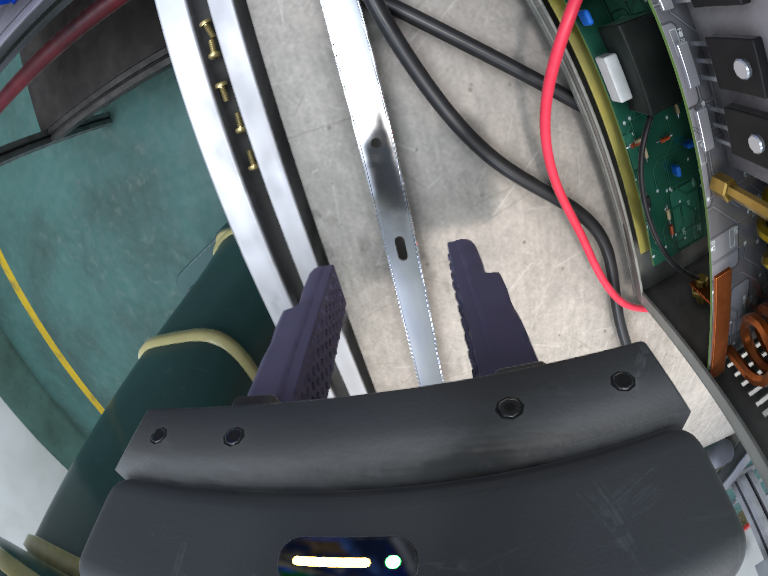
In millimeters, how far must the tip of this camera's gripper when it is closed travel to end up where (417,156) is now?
69

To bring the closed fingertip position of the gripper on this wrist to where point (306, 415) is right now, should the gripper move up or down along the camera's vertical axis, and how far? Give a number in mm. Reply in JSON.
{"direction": "down", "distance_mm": 29}

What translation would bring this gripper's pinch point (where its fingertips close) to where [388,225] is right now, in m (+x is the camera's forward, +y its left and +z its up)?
(0.040, 0.002, 0.027)

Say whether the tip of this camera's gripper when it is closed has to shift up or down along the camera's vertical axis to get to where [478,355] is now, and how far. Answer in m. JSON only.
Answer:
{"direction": "down", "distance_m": 0.022}

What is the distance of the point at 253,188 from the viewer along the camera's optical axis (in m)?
0.197

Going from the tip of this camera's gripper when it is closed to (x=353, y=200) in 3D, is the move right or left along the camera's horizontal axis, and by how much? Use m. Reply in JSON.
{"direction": "left", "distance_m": 0.021}

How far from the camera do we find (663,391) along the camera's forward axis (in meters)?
0.049

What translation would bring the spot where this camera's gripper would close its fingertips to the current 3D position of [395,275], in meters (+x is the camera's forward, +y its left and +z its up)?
(0.056, -0.002, 0.001)

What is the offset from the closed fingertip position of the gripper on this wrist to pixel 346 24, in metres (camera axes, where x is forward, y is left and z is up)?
(-0.012, 0.021, 0.113)

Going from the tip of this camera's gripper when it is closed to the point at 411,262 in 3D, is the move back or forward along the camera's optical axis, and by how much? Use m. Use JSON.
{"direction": "forward", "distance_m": 0.052}

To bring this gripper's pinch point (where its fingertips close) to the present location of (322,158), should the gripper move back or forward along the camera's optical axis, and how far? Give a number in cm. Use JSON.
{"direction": "forward", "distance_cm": 3.2}

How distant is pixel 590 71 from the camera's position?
0.426 ft

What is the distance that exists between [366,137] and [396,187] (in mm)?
29

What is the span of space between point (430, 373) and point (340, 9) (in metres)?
0.220

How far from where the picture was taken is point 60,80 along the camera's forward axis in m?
0.573

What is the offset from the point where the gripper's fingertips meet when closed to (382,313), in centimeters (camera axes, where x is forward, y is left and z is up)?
(8.2, 0.5, -2.2)

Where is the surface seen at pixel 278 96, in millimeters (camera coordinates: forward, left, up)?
(167, 53, 96)

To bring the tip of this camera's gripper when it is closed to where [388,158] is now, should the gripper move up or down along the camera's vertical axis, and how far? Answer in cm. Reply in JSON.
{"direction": "up", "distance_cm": 5.7}

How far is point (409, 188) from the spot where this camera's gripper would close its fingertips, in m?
0.061
